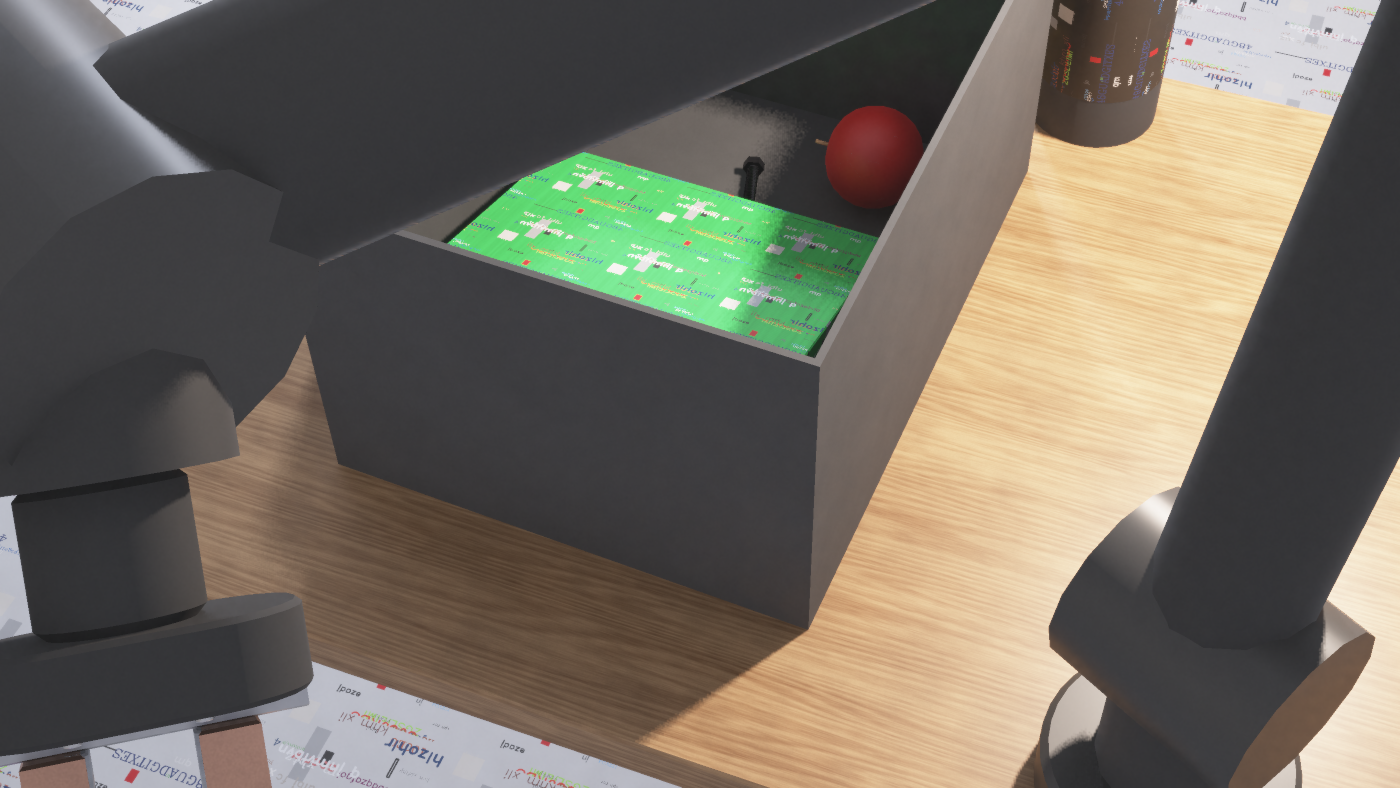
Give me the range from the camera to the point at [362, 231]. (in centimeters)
52.4
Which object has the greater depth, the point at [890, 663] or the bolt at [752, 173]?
bolt at [752, 173]
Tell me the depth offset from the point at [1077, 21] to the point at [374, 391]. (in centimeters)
-17.1
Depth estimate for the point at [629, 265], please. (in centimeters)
112.9
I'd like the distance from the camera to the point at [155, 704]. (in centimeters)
50.9
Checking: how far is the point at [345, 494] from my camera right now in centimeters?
114.0
